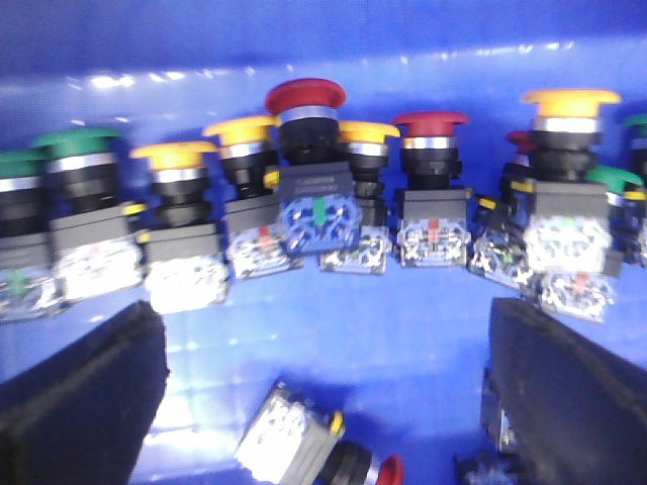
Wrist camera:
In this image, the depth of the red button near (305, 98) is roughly two hundred twenty-two millimetres.
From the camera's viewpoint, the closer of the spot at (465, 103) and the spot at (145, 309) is the spot at (145, 309).
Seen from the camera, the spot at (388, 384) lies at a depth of two hundred seventy-two millimetres.
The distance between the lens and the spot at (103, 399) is seventy-eight millimetres.
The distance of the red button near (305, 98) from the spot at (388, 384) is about one hundred fifty-nine millimetres.
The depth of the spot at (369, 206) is two hundred forty-five millimetres.
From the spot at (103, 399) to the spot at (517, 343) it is seventy-three millimetres.
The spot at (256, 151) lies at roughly two hundred thirty-eight millimetres from the camera.
